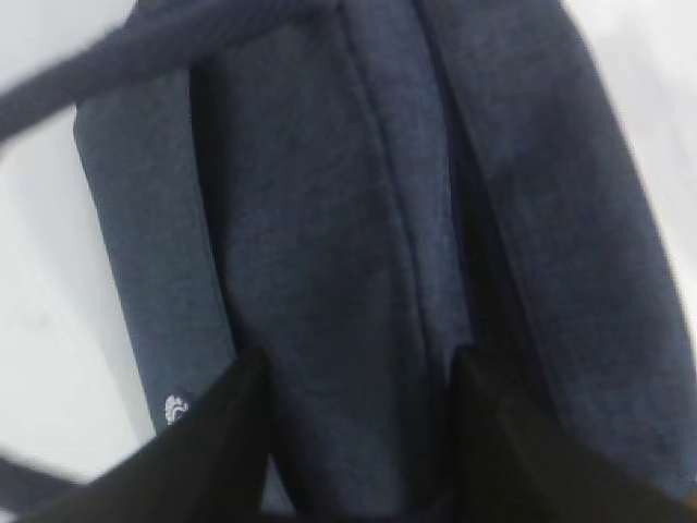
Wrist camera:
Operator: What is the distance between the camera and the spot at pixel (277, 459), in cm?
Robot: roughly 12.6 centimeters
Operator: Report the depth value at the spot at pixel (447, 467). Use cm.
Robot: roughly 10.4 centimeters
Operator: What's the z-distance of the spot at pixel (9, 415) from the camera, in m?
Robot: roughly 0.247 meters
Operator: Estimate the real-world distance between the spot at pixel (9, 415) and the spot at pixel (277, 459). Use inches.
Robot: roughly 7.3 inches
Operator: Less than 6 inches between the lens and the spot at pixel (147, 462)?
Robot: yes
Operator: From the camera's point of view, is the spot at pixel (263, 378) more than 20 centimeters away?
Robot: no
